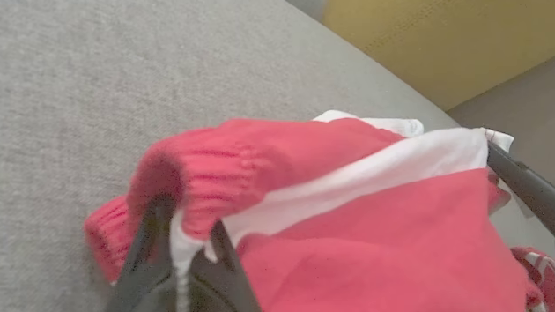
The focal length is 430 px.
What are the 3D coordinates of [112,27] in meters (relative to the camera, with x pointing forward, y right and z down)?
(0.164, -0.065, -0.052)

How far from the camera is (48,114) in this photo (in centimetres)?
12.2

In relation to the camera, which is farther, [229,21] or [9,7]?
[229,21]

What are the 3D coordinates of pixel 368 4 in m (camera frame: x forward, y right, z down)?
(0.640, 0.121, -0.208)

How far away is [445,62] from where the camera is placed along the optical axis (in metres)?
0.701

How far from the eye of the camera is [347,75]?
37.7cm

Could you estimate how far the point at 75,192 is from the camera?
117 millimetres

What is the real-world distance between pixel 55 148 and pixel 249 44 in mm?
160

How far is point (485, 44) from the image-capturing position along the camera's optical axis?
2.228 feet

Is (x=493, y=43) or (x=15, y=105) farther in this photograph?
(x=493, y=43)

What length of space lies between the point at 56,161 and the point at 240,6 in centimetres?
19.3

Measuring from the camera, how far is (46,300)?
0.318 feet

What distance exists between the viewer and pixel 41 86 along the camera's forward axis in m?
0.125

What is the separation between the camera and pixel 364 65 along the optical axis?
1.426 feet

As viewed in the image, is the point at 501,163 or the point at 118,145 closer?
the point at 118,145

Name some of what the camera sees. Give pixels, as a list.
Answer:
- gathered elastic waistband (224,163)

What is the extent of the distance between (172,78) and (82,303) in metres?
0.103

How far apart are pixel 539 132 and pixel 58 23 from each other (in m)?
0.807
